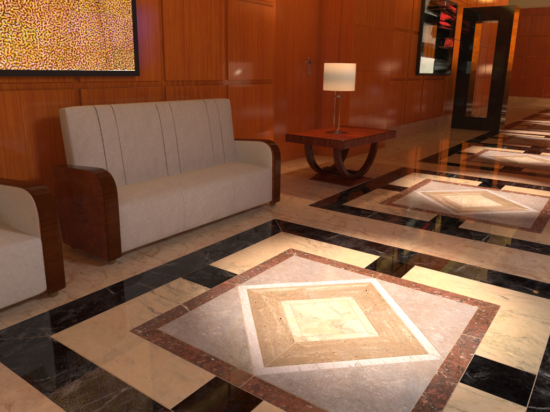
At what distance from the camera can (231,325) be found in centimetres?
229

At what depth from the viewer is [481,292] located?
2676mm

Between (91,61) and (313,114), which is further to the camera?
(313,114)

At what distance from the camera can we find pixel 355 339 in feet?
7.17

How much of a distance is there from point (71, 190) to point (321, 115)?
436 cm

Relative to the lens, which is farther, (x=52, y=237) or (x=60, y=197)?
(x=60, y=197)

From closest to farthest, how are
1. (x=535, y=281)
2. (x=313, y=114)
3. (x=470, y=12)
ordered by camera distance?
(x=535, y=281)
(x=313, y=114)
(x=470, y=12)

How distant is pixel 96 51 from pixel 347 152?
3.18 meters

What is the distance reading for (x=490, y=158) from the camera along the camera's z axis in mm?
6849

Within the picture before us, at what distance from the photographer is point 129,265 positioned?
296 cm

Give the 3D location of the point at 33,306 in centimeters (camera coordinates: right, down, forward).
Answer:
(-124, 61, 244)

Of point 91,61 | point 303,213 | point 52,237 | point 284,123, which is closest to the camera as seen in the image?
point 52,237

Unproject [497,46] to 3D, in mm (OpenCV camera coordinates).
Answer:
(4510, -2840, 9641)

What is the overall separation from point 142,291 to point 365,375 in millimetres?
1310

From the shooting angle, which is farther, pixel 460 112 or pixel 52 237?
pixel 460 112

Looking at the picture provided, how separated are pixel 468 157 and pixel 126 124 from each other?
17.1 ft

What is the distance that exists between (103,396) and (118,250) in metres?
1.27

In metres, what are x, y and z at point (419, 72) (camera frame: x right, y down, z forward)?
(2.63, -2.10, 8.68)

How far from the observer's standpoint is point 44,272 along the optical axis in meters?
2.45

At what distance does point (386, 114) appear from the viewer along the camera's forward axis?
7.57 metres

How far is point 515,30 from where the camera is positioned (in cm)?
968

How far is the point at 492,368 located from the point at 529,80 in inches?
813

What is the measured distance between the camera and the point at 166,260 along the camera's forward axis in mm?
3035
